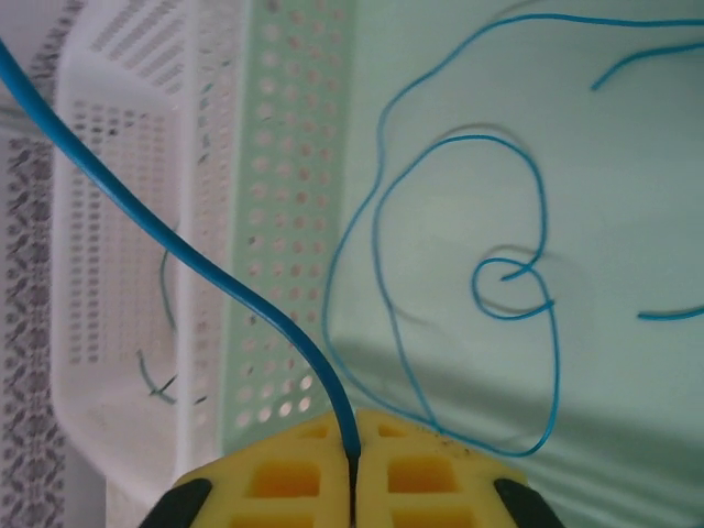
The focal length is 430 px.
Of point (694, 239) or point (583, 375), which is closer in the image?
point (694, 239)

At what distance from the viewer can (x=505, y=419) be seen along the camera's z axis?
0.700 ft

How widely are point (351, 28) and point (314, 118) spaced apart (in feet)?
0.22

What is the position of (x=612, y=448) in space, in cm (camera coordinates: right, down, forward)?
(11.0, 7.6, 18.2)

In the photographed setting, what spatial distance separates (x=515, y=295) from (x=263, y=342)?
0.14 metres

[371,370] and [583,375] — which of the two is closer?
[583,375]

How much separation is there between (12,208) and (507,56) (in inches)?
25.78

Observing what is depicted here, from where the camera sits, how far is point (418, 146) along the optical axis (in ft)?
0.82

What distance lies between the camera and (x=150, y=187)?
44.0 cm

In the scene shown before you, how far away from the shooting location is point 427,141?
0.24 m

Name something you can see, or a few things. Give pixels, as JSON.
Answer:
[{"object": "thin blue cable", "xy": [264, 316]}]

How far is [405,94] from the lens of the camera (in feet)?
0.84

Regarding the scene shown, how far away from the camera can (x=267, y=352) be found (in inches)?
10.26

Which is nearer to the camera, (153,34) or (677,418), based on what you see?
(677,418)

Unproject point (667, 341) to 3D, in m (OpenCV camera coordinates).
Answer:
(0.124, 0.029, 0.169)

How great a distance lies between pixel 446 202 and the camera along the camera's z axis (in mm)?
237

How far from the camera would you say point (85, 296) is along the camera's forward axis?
0.41 m

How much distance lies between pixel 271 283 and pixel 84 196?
268mm
